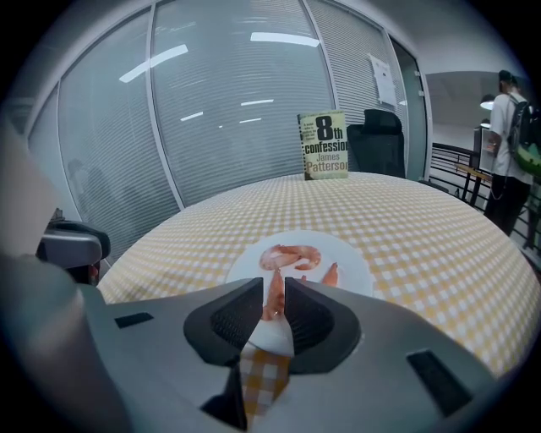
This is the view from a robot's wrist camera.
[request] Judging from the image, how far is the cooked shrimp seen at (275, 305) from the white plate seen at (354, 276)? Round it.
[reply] About 8 centimetres.
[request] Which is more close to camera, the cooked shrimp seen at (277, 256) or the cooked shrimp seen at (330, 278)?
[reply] The cooked shrimp seen at (330, 278).
